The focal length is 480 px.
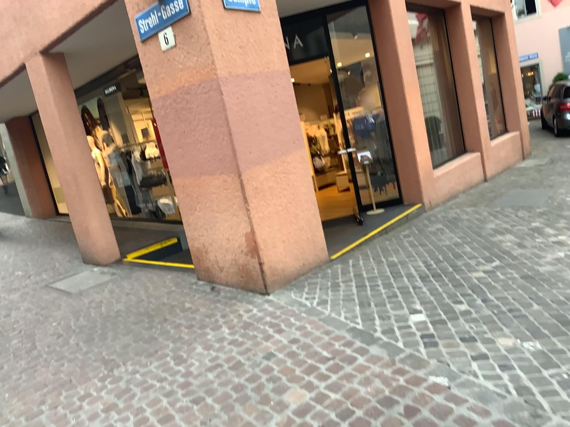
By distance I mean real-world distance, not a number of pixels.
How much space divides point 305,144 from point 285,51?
35.4 inches

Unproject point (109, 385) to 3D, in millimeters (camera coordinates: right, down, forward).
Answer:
(-1079, 1082, 3021)

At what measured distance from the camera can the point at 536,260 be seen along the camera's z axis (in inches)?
157

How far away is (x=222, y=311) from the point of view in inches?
152

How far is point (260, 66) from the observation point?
13.7ft

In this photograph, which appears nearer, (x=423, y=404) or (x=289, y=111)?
(x=423, y=404)

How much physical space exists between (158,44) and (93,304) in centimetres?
247

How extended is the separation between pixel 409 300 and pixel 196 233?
208 cm

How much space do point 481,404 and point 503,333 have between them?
0.74m

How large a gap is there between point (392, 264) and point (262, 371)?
1.98 m

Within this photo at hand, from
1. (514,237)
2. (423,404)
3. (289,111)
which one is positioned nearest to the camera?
(423,404)

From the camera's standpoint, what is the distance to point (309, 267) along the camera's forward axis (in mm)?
4504

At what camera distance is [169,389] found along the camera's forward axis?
2.82m

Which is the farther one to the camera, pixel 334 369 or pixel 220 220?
pixel 220 220

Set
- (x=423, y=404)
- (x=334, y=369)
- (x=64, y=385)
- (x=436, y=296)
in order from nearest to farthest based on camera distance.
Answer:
(x=423, y=404)
(x=334, y=369)
(x=64, y=385)
(x=436, y=296)

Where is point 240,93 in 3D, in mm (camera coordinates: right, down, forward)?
(-326, -997, 3957)

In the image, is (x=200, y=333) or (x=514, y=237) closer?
(x=200, y=333)

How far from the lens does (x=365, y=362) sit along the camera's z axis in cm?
268

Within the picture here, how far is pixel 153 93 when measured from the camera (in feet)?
14.3

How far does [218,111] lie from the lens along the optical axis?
3.84 meters

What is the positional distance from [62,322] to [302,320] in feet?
7.44

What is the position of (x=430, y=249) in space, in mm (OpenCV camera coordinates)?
(1481, 350, 4727)

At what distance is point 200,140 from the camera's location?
4.07 metres
